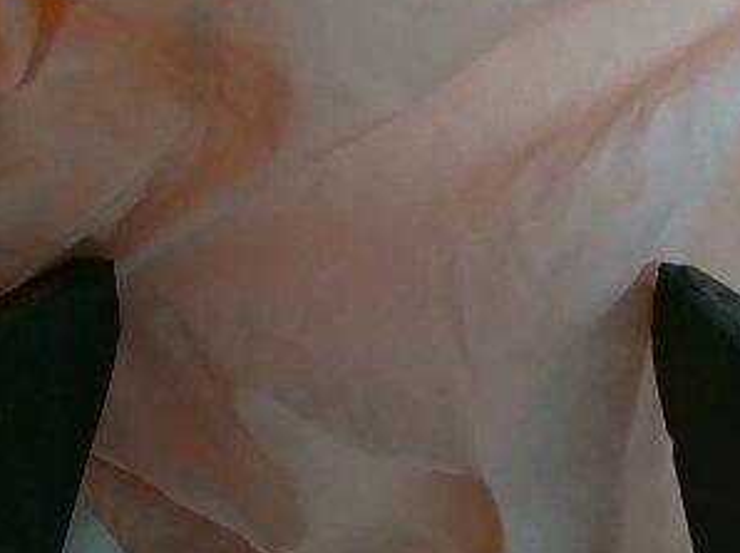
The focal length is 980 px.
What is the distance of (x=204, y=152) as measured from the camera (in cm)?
14.6

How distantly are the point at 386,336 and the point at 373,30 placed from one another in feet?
0.154

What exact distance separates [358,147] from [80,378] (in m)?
0.052

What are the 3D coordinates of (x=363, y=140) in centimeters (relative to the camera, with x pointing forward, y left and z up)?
(14.8, 0.1, 2.1)

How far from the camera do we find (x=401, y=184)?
150 millimetres

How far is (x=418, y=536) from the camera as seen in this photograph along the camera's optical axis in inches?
6.31

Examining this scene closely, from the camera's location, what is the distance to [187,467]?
0.152 metres

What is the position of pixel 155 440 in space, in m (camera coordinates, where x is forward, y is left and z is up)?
(0.152, 0.032, -0.024)

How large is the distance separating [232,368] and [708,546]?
73 mm

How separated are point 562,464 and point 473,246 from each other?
0.129ft

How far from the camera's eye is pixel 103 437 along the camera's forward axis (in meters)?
0.148

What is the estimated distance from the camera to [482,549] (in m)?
0.162

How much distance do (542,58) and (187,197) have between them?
5.9 cm

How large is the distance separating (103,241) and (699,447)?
0.088 meters

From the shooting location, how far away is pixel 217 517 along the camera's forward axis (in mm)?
153

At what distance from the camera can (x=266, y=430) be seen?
0.155 meters

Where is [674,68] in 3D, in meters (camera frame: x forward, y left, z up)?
(0.149, -0.048, 0.033)

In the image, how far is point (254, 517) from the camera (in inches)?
6.06
